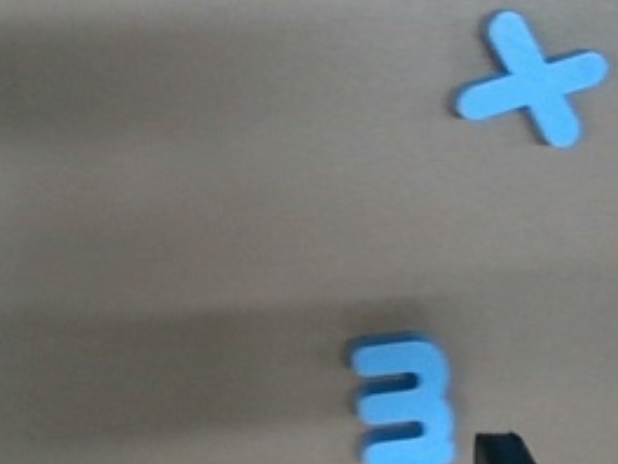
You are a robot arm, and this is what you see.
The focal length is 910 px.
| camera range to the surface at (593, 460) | 0.26 meters |
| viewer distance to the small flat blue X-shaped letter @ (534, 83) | 0.22 meters |
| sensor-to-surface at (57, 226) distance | 0.24 meters |
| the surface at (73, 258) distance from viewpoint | 0.24 meters |
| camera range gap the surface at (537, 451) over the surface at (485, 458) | 0.11 meters |
